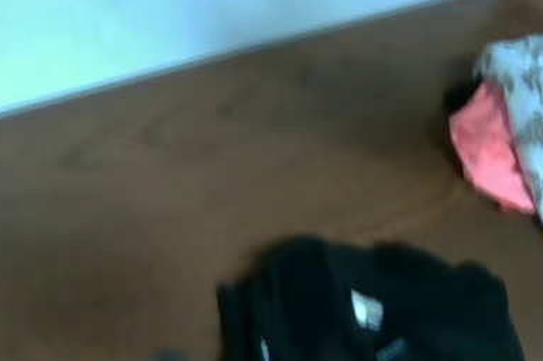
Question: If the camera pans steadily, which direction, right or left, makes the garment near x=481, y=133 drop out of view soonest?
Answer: Left.

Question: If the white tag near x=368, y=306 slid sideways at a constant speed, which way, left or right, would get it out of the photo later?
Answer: Left.

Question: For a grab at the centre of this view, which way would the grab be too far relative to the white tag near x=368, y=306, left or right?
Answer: Left.

